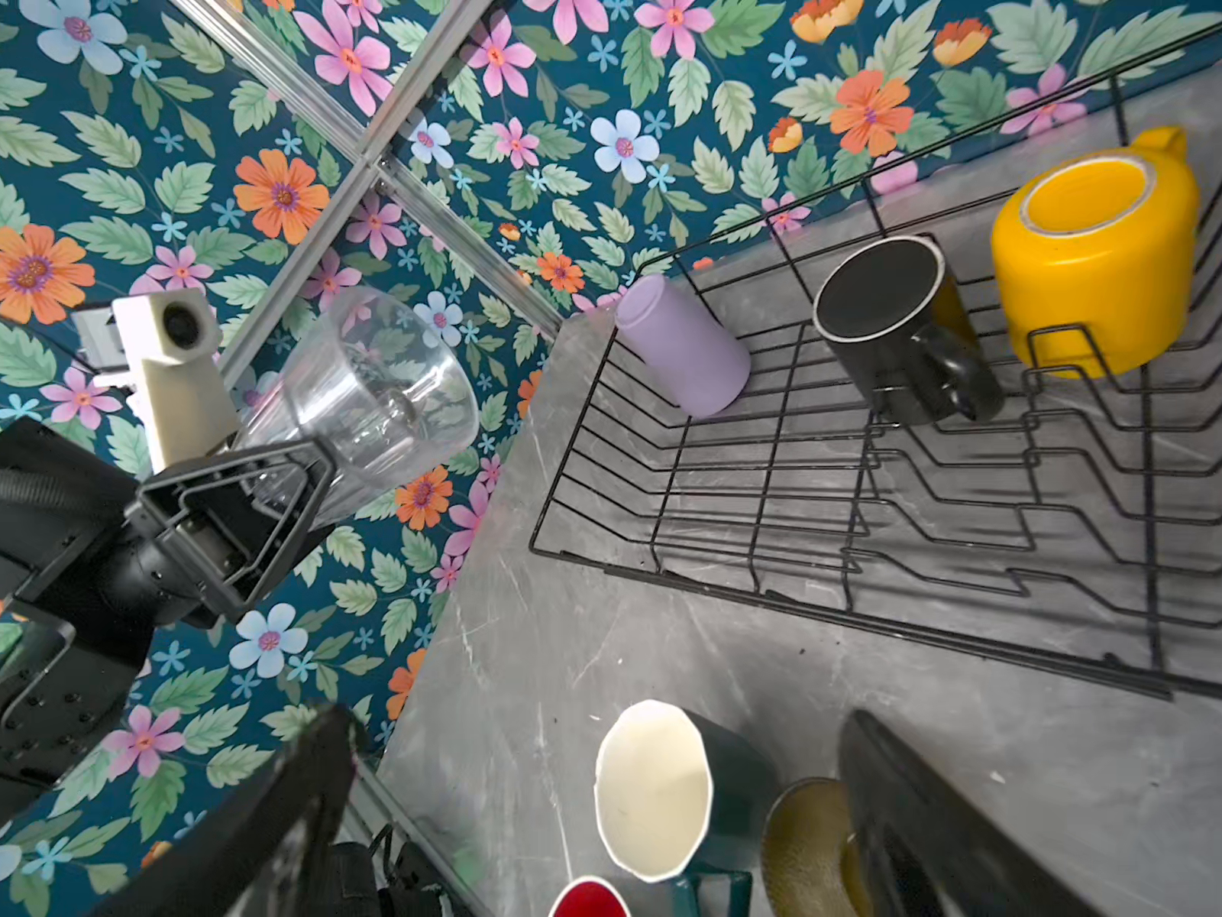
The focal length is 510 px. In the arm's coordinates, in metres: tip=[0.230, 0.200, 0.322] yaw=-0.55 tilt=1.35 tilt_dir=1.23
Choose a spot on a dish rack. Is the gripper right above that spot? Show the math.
Dish rack: pixel (1070, 539)
Spot straight below the gripper: (1014, 895)
Gap right in the image: about 0.108 m
Gap up in the image: about 0.143 m
Image right, in the arm's axes = (cos(yaw), sin(yaw)) = (cos(-0.55), sin(-0.55)) = (0.853, -0.523)
Image up, in the arm's axes = (-sin(yaw), cos(yaw)) = (0.523, 0.853)
Move = gap right * image right + gap up * image up = 0.108 * (0.853, -0.523) + 0.143 * (0.523, 0.853) = (0.167, 0.065) m
Target = tip + move = (0.230, 0.200) + (0.167, 0.065) = (0.397, 0.265) m
Length of the move = sqrt(0.167^2 + 0.065^2) = 0.179 m
Lined up (within 0.02 m)? 0.179 >= 0.02, so no
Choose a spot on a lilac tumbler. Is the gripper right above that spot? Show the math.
Lilac tumbler: pixel (699, 361)
Spot straight below the gripper: (1014, 895)
Gap right in the image: about -0.046 m
Gap up in the image: about 0.365 m
Image right, in the arm's axes = (cos(yaw), sin(yaw)) = (cos(-0.55), sin(-0.55)) = (0.853, -0.523)
Image up, in the arm's axes = (-sin(yaw), cos(yaw)) = (0.523, 0.853)
Move = gap right * image right + gap up * image up = -0.046 * (0.853, -0.523) + 0.365 * (0.523, 0.853) = (0.152, 0.335) m
Target = tip + move = (0.230, 0.200) + (0.152, 0.335) = (0.382, 0.535) m
Length of the move = sqrt(0.152^2 + 0.335^2) = 0.368 m
Lined up (within 0.02 m)? 0.368 >= 0.02, so no
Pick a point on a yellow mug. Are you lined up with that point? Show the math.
Yellow mug: pixel (1096, 227)
Spot straight below the gripper: (1014, 895)
Gap right in the image: about 0.185 m
Gap up in the image: about 0.217 m
Image right, in the arm's axes = (cos(yaw), sin(yaw)) = (cos(-0.55), sin(-0.55)) = (0.853, -0.523)
Image up, in the arm's axes = (-sin(yaw), cos(yaw)) = (0.523, 0.853)
Move = gap right * image right + gap up * image up = 0.185 * (0.853, -0.523) + 0.217 * (0.523, 0.853) = (0.271, 0.088) m
Target = tip + move = (0.230, 0.200) + (0.271, 0.088) = (0.501, 0.288) m
Length of the move = sqrt(0.271^2 + 0.088^2) = 0.285 m
Lined up (within 0.02 m)? 0.285 >= 0.02, so no
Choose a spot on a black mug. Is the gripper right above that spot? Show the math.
Black mug: pixel (892, 322)
Spot straight below the gripper: (1014, 895)
Gap right in the image: about 0.091 m, ignoring height (the point only appears left of the landing spot because of the viewpoint)
Gap up in the image: about 0.235 m
Image right, in the arm's axes = (cos(yaw), sin(yaw)) = (cos(-0.55), sin(-0.55)) = (0.853, -0.523)
Image up, in the arm's axes = (-sin(yaw), cos(yaw)) = (0.523, 0.853)
Move = gap right * image right + gap up * image up = 0.091 * (0.853, -0.523) + 0.235 * (0.523, 0.853) = (0.201, 0.153) m
Target = tip + move = (0.230, 0.200) + (0.201, 0.153) = (0.431, 0.353) m
Length of the move = sqrt(0.201^2 + 0.153^2) = 0.253 m
Lined up (within 0.02 m)? 0.253 >= 0.02, so no
